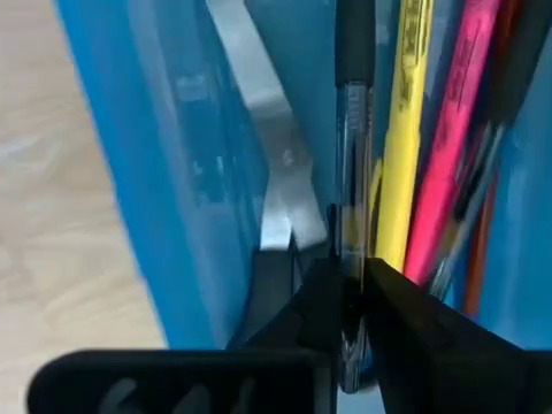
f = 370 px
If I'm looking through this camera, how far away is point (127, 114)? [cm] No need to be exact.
About 13 cm.

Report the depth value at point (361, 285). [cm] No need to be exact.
Close to 9 cm.

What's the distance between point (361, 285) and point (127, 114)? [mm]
They're about 91 mm apart.

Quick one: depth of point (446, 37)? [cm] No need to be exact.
Roughly 11 cm from the viewpoint.

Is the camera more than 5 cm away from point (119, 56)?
yes

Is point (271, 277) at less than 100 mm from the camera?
no

